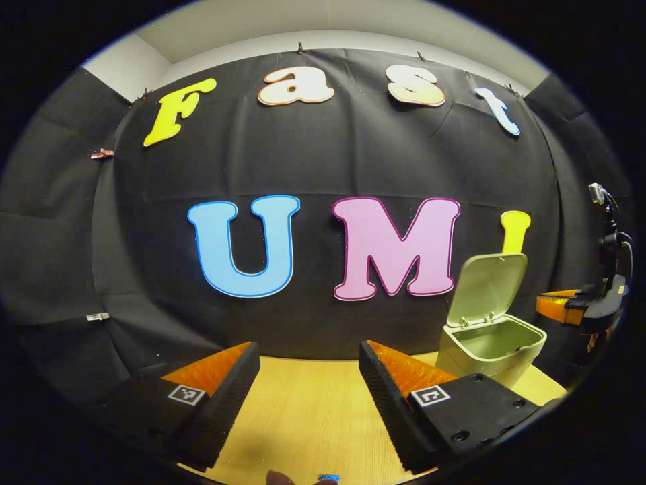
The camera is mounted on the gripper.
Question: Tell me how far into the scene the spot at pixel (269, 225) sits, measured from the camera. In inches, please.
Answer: 21 inches.

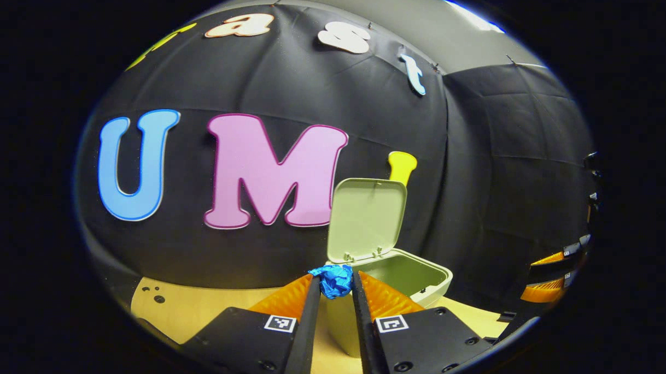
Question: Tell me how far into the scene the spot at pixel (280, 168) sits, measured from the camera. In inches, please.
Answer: 16 inches.

